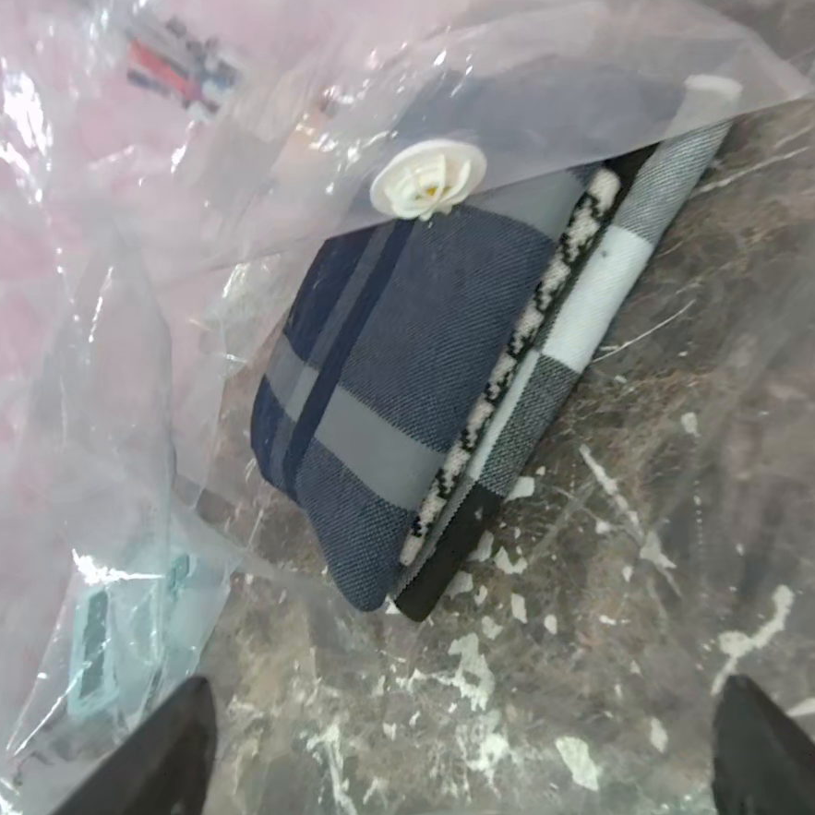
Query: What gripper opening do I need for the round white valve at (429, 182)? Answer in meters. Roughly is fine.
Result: 0.03
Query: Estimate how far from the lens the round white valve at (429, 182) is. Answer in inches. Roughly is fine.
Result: 11
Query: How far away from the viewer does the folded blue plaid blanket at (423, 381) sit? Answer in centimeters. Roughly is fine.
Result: 31
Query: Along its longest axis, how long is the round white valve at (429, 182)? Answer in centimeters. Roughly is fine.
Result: 6
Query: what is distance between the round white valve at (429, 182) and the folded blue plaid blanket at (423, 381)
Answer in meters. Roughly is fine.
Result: 0.09
